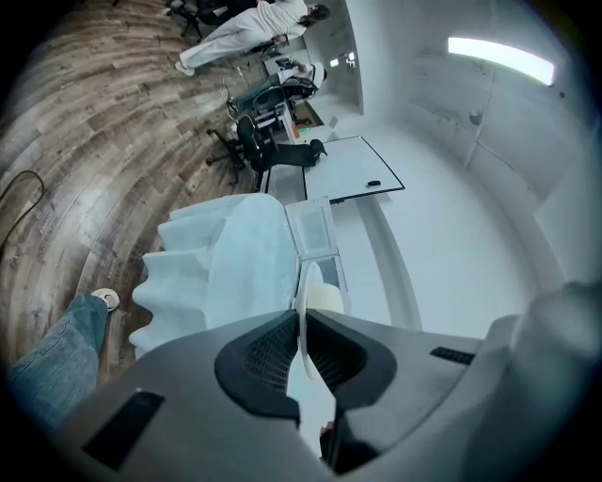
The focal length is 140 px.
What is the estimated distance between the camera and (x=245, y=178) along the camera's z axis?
6.219 feet

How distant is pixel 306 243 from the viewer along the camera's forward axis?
894 millimetres

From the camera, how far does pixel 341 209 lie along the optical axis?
1.496 m

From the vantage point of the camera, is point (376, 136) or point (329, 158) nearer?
point (329, 158)

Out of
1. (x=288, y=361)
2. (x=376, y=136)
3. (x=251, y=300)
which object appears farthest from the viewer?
(x=376, y=136)

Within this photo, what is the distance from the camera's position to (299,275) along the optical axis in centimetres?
84.8

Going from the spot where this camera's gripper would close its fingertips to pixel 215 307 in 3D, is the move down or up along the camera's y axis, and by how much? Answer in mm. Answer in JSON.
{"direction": "down", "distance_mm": 69}

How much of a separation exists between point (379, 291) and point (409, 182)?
122.9 centimetres

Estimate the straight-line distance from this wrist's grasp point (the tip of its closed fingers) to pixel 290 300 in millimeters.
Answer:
551

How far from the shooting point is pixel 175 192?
0.824 metres

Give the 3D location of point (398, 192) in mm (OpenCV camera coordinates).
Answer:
(1003, -497, 1247)

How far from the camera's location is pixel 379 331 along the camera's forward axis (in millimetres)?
63

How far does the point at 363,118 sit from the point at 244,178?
2472mm

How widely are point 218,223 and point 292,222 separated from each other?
1.834ft

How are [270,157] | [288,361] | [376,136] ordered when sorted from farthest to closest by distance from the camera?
[376,136]
[270,157]
[288,361]

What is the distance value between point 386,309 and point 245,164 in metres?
2.382

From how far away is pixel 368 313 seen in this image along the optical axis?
94.9 cm

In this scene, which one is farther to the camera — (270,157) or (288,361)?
(270,157)

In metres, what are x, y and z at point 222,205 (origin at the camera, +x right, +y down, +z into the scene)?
(-0.245, -0.111, 0.407)

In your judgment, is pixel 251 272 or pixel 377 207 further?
pixel 377 207

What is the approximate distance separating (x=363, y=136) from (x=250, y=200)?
2.504 metres

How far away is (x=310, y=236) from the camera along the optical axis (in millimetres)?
875

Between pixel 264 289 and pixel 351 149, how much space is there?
1899 millimetres

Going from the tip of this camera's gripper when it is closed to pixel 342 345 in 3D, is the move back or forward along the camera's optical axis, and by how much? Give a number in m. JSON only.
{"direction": "back", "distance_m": 0.044}

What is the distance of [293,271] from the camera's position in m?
0.769

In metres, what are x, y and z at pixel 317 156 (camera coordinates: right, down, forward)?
(0.202, -0.996, 1.529)

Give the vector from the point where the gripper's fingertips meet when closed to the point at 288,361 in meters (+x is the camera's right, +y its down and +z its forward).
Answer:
(-0.017, 0.038, -0.022)
